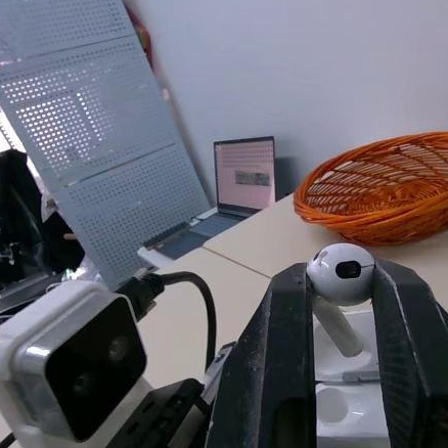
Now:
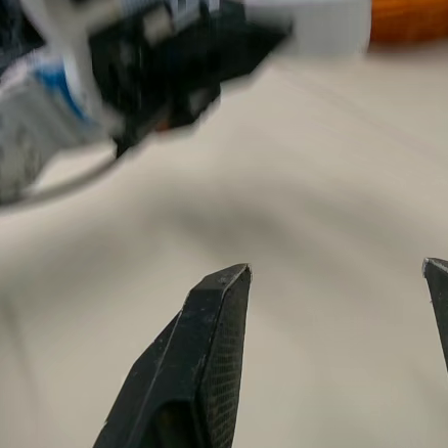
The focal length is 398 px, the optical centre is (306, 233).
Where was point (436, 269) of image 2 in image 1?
on the gripper
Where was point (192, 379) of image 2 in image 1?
on the gripper
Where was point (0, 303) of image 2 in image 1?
out of view
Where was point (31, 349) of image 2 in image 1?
out of view
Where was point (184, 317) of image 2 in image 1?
on the gripper
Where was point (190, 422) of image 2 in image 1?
on the gripper
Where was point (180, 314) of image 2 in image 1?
on the gripper
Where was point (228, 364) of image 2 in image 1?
on the gripper
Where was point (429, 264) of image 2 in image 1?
on the gripper
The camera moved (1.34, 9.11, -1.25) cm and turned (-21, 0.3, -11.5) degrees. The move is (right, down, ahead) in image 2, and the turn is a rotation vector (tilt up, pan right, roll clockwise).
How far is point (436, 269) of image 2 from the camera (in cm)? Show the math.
Match in image 1: it moves with the camera, so can't triangulate
Estimated depth ≈ 9.6 cm
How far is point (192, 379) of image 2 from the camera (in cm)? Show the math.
Match in image 1: it moves with the camera, so can't triangulate
Estimated depth ≈ 6.0 cm
